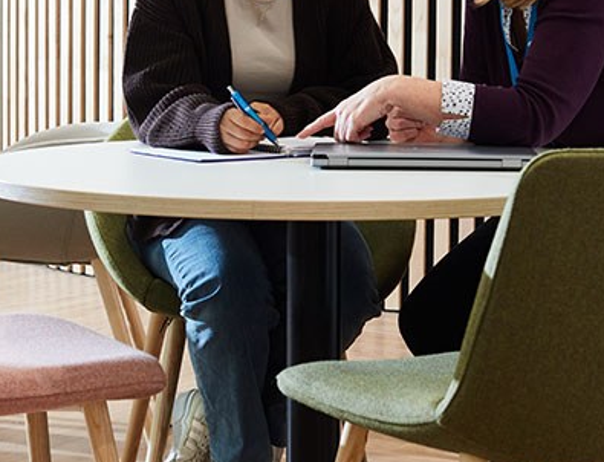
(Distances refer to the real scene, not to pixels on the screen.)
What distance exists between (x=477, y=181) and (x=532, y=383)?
0.46 meters

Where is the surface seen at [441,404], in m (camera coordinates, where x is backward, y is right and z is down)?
(-2.13, 0.18, 0.22)

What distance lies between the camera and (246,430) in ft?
9.19

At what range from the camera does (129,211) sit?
7.44 feet

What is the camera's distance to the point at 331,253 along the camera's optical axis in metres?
2.62

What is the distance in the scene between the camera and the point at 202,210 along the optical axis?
87.2 inches

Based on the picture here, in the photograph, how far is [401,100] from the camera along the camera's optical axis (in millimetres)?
2727

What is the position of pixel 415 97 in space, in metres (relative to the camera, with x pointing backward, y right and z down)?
(-2.72, 0.18, -0.22)

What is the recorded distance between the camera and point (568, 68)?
2717 mm

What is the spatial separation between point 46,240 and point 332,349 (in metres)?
1.30

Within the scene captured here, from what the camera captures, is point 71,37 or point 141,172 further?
point 71,37

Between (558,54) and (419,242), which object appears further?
(419,242)

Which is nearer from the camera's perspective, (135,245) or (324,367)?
(324,367)

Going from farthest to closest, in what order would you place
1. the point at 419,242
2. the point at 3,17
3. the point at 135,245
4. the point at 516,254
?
the point at 3,17 > the point at 419,242 > the point at 135,245 > the point at 516,254

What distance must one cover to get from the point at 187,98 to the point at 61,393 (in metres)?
0.74

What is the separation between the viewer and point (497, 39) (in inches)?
120

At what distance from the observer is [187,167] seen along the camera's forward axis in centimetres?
266

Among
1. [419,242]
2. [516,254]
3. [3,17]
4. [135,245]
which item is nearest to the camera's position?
[516,254]

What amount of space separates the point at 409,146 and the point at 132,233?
60cm

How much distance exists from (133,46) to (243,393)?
783mm

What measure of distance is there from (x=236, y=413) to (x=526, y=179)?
0.97 m

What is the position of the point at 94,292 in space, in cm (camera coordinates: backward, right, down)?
(-611, -76, 23)

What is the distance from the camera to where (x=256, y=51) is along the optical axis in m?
3.31
